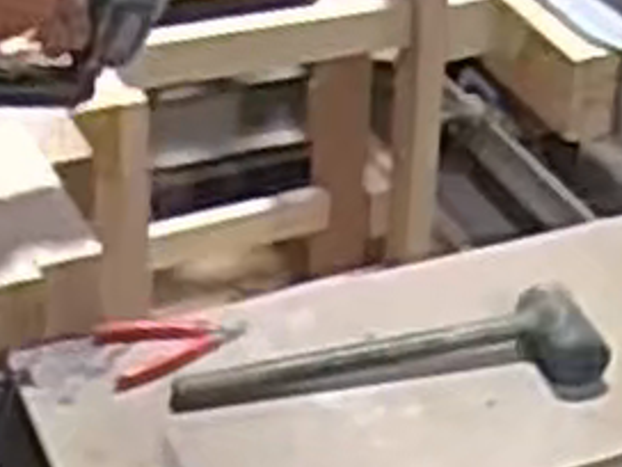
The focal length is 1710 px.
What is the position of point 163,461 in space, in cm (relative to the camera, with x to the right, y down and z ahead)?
(-10.5, 16.2, 124.1)

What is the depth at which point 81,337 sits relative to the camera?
4.349 feet

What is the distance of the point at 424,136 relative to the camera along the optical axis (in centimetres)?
184.1

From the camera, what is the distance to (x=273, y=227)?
218.4 cm

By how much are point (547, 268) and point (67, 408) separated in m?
0.423

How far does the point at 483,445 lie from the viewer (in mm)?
1242

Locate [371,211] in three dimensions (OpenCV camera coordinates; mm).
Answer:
(73, -26, 2043)

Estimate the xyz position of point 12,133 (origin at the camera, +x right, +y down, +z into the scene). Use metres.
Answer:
(-0.256, -0.086, 1.493)

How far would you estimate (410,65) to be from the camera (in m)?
1.813

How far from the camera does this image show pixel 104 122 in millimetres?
1550

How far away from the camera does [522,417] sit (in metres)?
1.257

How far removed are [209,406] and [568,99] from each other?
551mm

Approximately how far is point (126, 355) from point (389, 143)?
2.470ft

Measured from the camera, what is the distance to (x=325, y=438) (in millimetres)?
1257

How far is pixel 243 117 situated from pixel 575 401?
1233 mm

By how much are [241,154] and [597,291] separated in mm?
1111

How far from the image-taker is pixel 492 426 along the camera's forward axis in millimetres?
1252
